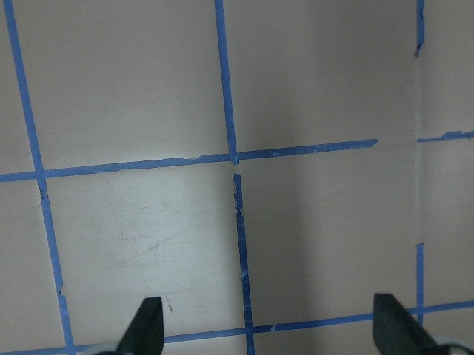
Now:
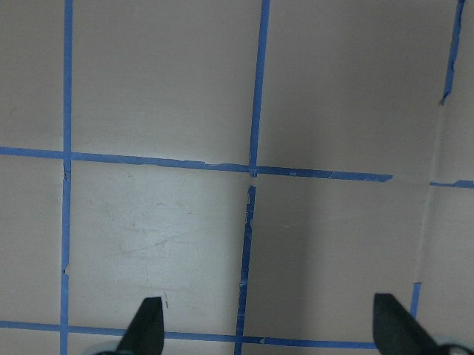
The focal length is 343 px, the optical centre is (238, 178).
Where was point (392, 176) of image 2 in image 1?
[377, 140]
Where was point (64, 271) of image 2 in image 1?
[60, 293]
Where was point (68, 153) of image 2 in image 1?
[40, 172]
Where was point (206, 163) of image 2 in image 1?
[185, 158]
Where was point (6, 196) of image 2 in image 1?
out of view
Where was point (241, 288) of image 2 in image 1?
[242, 279]
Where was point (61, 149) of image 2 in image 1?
[33, 169]
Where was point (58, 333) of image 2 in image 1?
[65, 354]
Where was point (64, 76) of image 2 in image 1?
[21, 92]
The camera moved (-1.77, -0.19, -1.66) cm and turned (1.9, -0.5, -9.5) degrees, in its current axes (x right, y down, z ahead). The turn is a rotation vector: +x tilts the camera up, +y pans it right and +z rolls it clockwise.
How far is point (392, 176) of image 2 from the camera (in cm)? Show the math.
Same point in image 1: (377, 140)
Lens distortion: small
Corrected for the turn = (377, 140) rotated by (-1.9, 0.5, 9.5) degrees = (384, 175)
Shift in x = 384 - 392 = -8 px, too small to triangulate
Estimated depth ≈ 46.0 cm
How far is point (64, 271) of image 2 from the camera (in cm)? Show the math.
Same point in image 1: (60, 293)
Lens distortion: small
Corrected for the turn = (60, 293) rotated by (-1.9, 0.5, 9.5) degrees = (44, 274)
Shift in x = 44 - 64 = -20 px
Pixels from centre = 44 - 238 = -194 px
Depth = (focal length × move right - pixels from centre × move ahead) / shift = (343 × (-1.77) - (-194) × (-1.66)) / (-20) = (-607.11 - 322.04) / (-20) = -929.15 / (-20) = 46.5 cm
